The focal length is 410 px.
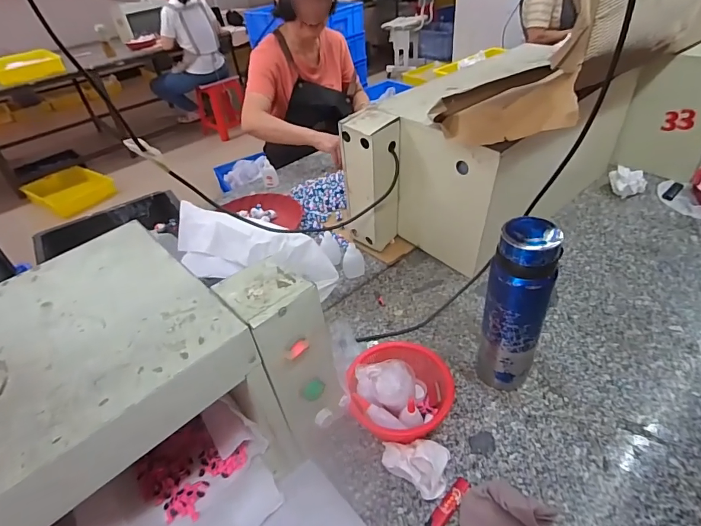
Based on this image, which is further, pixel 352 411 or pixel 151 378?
pixel 352 411

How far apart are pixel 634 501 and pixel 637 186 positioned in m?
0.732

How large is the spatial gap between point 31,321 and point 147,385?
0.181 metres

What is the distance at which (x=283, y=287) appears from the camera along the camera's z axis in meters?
0.435

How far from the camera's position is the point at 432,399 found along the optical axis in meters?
0.607

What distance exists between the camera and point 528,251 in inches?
18.71

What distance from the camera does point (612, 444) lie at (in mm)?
549

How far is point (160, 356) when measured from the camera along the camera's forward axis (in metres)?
0.372

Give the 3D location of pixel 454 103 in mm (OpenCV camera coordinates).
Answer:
(178, -273, 700)

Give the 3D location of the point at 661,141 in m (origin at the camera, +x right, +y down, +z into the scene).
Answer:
(0.760, -0.297, 0.998)

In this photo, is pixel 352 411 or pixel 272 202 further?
pixel 272 202

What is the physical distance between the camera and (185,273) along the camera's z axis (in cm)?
45.9

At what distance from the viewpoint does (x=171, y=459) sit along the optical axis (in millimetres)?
570

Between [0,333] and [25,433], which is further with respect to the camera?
[0,333]

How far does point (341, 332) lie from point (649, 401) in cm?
46.9

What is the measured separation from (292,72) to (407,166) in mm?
766

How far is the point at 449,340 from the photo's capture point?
2.350ft

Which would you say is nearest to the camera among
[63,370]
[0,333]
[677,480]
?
[63,370]

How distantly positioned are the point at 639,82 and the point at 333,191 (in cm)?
75.7

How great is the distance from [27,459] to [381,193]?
64.6 cm

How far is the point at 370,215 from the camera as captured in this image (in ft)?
2.754

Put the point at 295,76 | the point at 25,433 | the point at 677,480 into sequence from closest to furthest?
the point at 25,433
the point at 677,480
the point at 295,76

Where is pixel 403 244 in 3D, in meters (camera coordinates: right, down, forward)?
(0.121, -0.042, 0.924)
